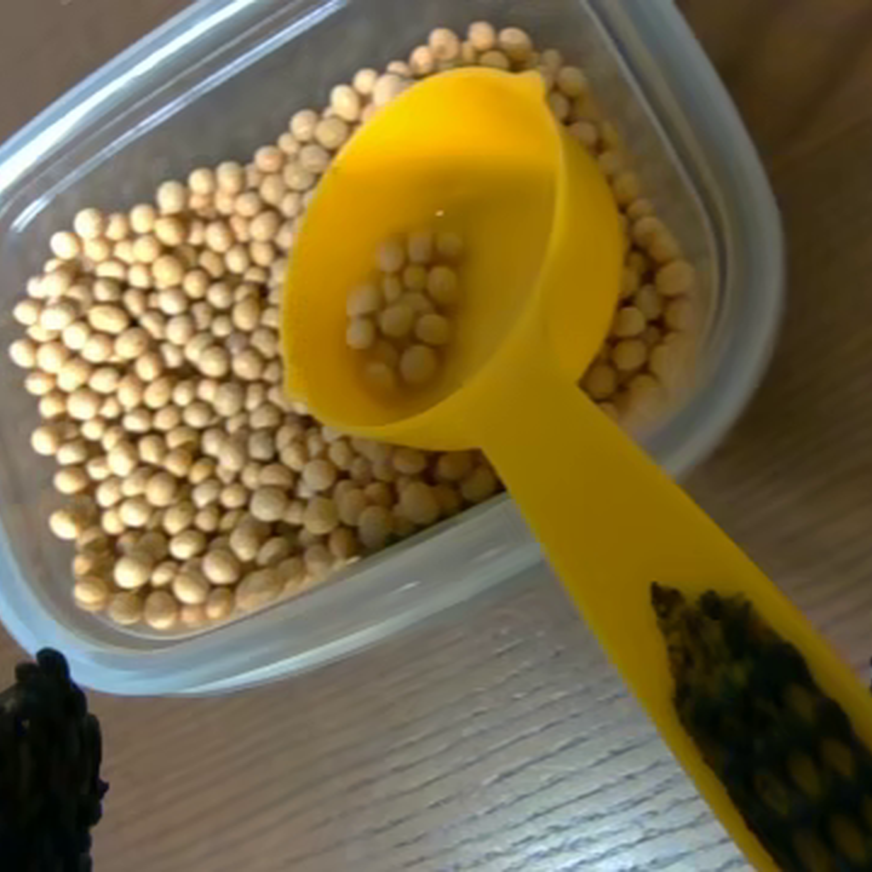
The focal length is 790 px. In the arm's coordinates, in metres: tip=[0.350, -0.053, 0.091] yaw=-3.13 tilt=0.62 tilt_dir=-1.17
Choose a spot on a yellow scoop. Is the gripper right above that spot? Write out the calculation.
Yellow scoop: at (466, 161)
Going straight down, the gripper lands at: (566, 633)
Gap right in the image ≈ -0.009 m
Gap up in the image ≈ 0.091 m
Image right, in the arm's axes = (cos(yaw), sin(yaw)) = (cos(-3.13), sin(-3.13)) = (-1.000, -0.012)
Image up, in the arm's axes = (-sin(yaw), cos(yaw)) = (0.012, -1.000)
Move = gap right · image right + gap up · image up = -0.009 · (-1.000, -0.012) + 0.091 · (0.012, -1.000) = (0.010, -0.091) m
Target = tip + move = (0.350, -0.053) + (0.010, -0.091) = (0.360, -0.144) m
Length of the move = √(0.010² + (-0.091)²) = 0.092 m
Lined up (within 0.02 m)? 0.092 ≥ 0.02, so no
